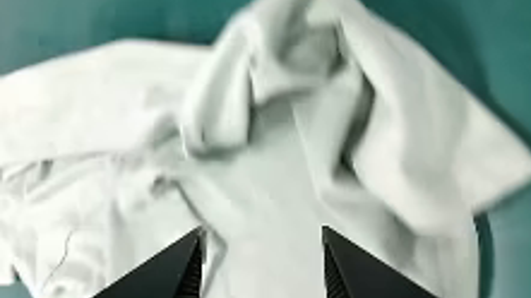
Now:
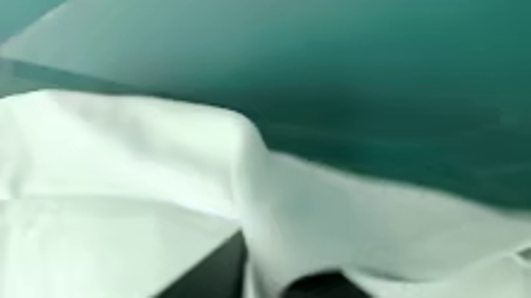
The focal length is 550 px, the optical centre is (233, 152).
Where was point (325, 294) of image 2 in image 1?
on the gripper
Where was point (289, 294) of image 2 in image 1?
on the gripper
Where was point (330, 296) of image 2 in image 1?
on the gripper
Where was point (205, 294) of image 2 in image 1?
on the gripper
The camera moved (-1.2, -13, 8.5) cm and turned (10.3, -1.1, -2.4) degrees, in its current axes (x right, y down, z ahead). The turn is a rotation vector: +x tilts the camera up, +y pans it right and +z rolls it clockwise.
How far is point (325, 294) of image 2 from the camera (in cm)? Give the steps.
Match in image 1: it moves with the camera, so can't triangulate
Estimated depth: about 11.7 cm
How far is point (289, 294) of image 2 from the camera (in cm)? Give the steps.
Match in image 1: it moves with the camera, so can't triangulate
Estimated depth: about 12.4 cm
